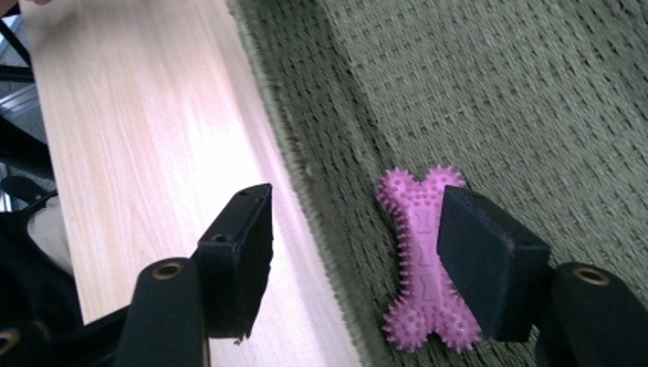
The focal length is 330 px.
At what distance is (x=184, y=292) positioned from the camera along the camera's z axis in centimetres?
6.0

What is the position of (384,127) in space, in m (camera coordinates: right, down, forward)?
(0.048, -0.043, 0.260)

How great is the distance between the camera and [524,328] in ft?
0.237

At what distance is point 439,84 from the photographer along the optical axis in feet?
0.850

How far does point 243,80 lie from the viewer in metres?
0.299

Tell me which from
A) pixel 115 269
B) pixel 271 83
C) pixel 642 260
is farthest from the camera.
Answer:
pixel 115 269

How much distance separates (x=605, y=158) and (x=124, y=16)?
1.470ft

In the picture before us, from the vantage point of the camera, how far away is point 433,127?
25.3 cm

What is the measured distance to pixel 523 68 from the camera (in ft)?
0.819

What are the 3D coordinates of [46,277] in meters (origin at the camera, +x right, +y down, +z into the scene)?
(-0.311, 0.106, 0.370)

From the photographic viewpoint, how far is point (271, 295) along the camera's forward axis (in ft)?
0.834

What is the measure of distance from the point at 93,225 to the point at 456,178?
1.004 ft

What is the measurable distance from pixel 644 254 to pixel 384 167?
174mm

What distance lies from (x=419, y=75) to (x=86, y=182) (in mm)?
313

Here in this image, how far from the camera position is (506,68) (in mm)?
252

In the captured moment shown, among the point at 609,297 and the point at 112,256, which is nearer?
the point at 609,297

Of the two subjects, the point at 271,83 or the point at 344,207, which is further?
the point at 344,207
